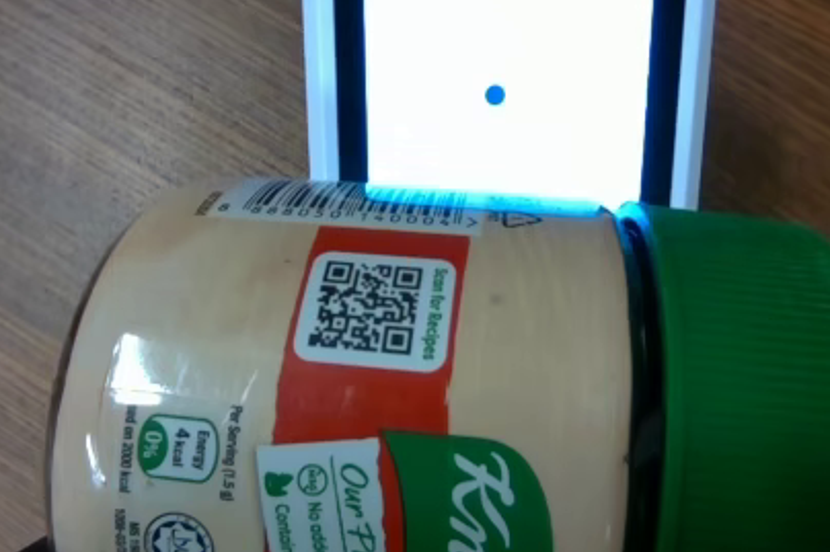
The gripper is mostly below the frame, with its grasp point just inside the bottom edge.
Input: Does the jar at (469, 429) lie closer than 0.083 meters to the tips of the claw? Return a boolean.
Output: True
